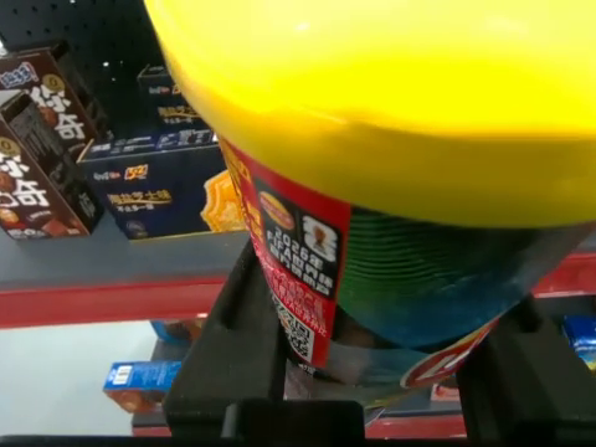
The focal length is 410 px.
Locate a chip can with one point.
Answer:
(430,149)

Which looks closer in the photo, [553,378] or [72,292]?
[553,378]

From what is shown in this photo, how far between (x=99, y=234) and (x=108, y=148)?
0.388 feet

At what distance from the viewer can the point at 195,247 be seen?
0.412m

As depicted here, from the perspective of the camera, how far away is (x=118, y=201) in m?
0.390

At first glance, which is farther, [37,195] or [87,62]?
[87,62]

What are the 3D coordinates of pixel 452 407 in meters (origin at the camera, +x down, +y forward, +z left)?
(0.294, 0.642, -0.246)

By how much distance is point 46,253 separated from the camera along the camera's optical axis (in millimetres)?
442

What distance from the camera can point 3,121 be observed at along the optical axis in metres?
0.360

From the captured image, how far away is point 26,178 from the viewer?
0.400 m

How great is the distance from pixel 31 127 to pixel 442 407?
0.652m

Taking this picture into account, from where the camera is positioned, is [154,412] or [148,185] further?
[154,412]

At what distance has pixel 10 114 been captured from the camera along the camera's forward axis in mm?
364

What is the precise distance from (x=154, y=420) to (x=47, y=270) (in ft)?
1.340

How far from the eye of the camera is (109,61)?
54.5cm

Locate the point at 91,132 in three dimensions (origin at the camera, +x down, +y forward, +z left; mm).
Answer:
(-104, 493, 235)

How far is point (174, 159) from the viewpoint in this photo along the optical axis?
35.6 centimetres

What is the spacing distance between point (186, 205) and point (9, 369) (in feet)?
4.124
